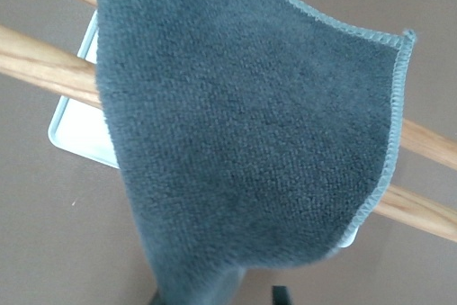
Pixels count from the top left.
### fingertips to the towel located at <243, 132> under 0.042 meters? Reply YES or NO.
NO.

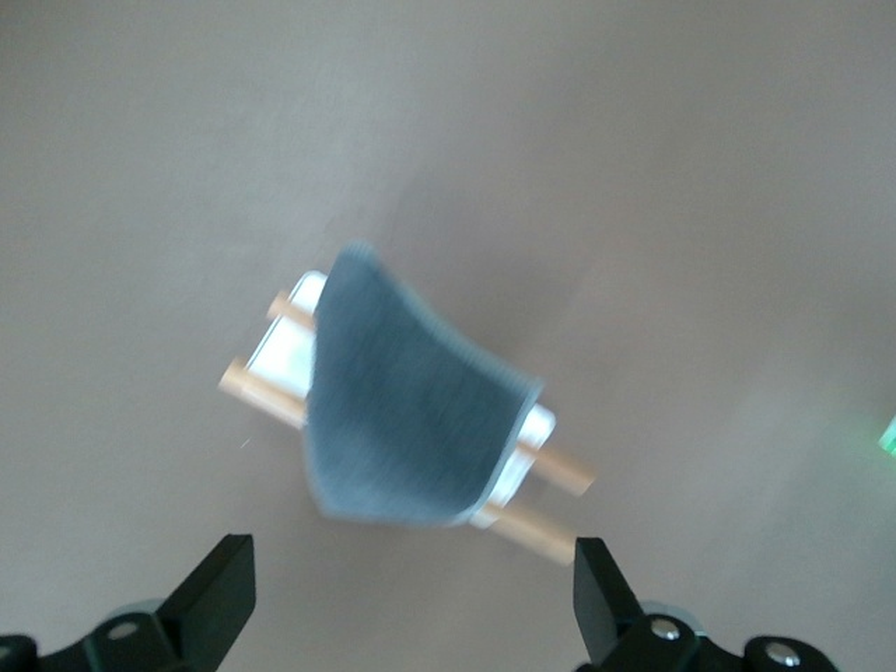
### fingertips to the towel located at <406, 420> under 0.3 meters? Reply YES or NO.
YES.

